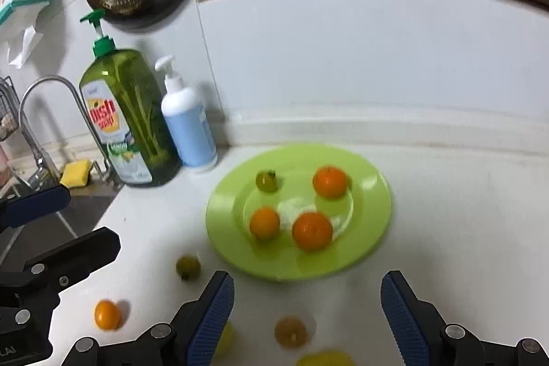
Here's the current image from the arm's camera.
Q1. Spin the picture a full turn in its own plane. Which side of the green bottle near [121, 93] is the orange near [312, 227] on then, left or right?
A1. Right.

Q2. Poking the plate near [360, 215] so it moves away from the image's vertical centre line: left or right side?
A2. Left.

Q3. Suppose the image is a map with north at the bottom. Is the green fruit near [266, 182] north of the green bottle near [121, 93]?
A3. Yes.

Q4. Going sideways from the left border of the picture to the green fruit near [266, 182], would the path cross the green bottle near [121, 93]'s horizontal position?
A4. Yes.

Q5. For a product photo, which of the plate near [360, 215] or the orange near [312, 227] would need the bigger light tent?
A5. The plate.

